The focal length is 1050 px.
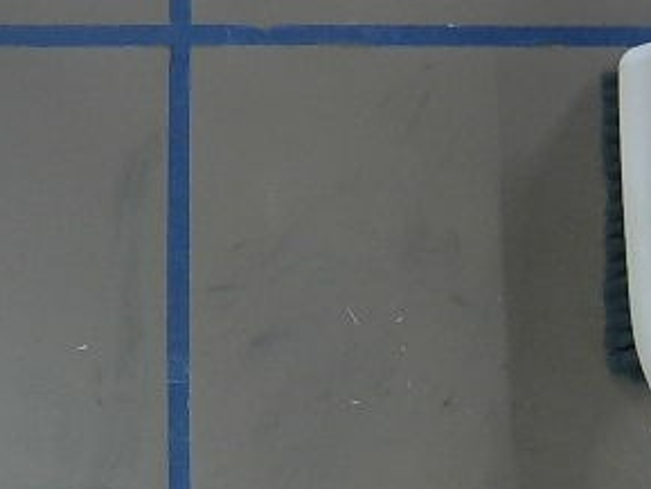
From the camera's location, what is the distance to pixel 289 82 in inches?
19.60

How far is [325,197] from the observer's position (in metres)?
0.491

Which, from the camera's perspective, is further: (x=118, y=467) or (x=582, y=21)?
(x=582, y=21)

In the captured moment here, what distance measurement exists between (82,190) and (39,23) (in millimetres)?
80

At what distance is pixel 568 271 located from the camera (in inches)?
19.42

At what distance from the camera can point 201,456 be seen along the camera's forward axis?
0.470 meters

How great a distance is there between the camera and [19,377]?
470 millimetres

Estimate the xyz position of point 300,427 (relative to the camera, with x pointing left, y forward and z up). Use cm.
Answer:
(1.1, 47.5, -8.4)

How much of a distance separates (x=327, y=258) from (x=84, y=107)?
5.21 inches

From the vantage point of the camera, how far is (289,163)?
19.38 inches

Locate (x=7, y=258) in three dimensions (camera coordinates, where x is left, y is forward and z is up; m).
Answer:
(0.146, 0.478, -0.006)

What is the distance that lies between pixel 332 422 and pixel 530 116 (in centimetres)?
17.0

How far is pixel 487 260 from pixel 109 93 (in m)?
0.192

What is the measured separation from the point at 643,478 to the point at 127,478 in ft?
0.781

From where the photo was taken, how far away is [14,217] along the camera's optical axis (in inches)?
18.92

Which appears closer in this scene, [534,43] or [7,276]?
[7,276]

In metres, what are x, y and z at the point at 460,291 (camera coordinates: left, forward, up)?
(-0.063, 0.489, -0.022)

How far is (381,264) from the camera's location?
488 mm

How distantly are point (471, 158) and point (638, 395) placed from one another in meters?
0.134

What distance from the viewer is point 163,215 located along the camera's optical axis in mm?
485

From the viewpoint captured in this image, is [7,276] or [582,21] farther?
[582,21]
